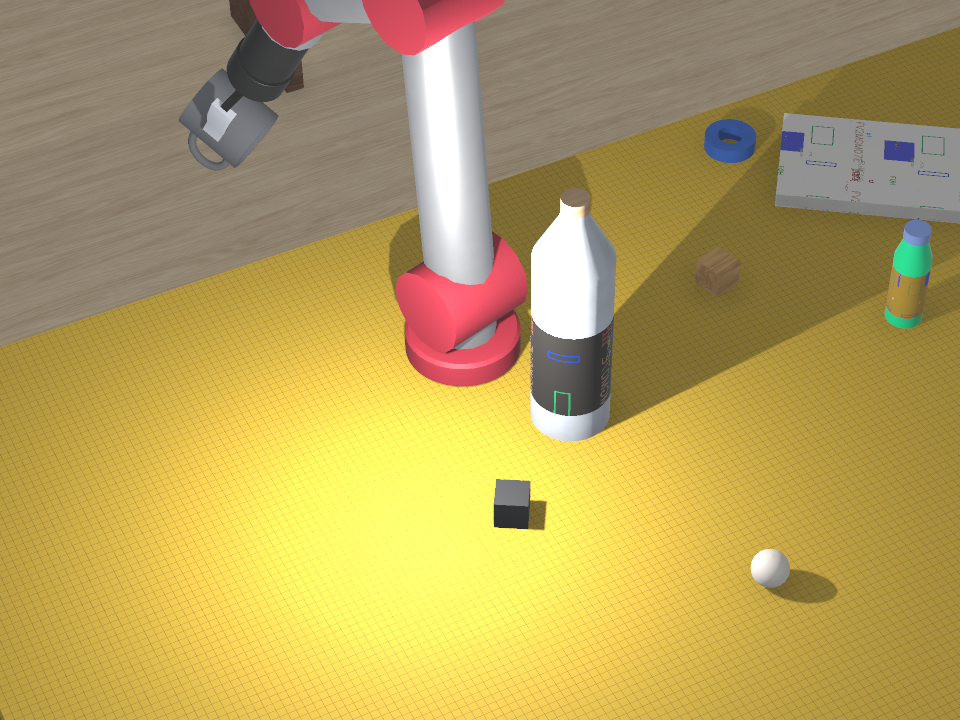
range the mug at pixel (237, 131) to the ball at pixel (770, 568) ... 0.86 meters
depth reading for the ball at pixel (770, 568) ... 2.22 meters
depth to the spot at (777, 39) ... 4.17 meters
line length the spot at (792, 139) to the spot at (777, 39) ... 1.48 meters
